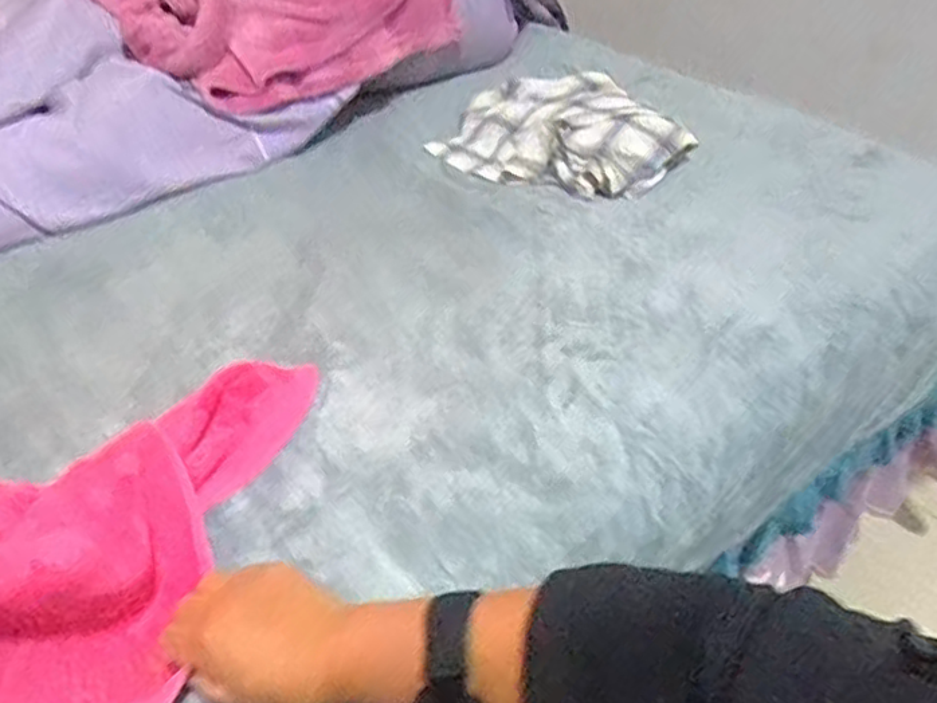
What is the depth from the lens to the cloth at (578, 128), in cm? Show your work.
Opposite edges: (425, 148), (697, 141)
True span across the line of sight ≈ 33.4 cm
Span in the image = √((697 − 425)² + (148 − 141)²) = 272 px
Focal length ≈ 800 px
Distance from the camera = focal length × true span ÷ span in the image = 800 × 33.4 ÷ 272 = 98.2 cm
